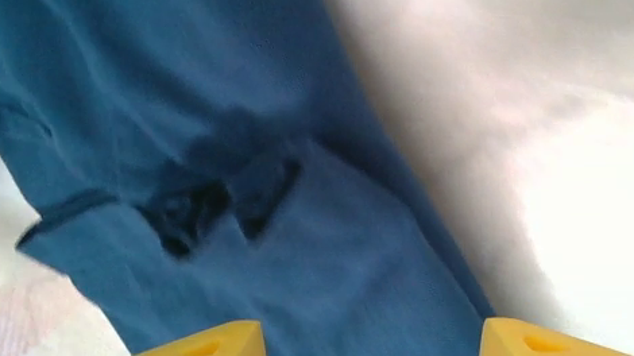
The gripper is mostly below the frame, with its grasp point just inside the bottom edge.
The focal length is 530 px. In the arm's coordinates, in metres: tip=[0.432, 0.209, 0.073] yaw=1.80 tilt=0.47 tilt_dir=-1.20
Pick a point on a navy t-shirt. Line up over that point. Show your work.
Navy t-shirt: at (180, 24)
Where the gripper would land: (474, 175)
Error right in the image ≈ -0.080 m
Error up in the image ≈ 0.035 m
Image right, in the arm's axes = (cos(yaw), sin(yaw)) = (cos(1.80), sin(1.80)) = (-0.227, 0.974)
Image up, in the arm's axes = (-sin(yaw), cos(yaw)) = (-0.974, -0.227)
Move = error right · image right + error up · image up = -0.080 · (-0.227, 0.974) + 0.035 · (-0.974, -0.227) = (-0.016, -0.086) m
New position = tip + move = (0.432, 0.209) + (-0.016, -0.086) = (0.416, 0.123) m
Length of the move = √((-0.016)² + (-0.086)²) = 0.087 m
Lined up to begin with (within 0.02 m)? 0.087 ≥ 0.02, so no
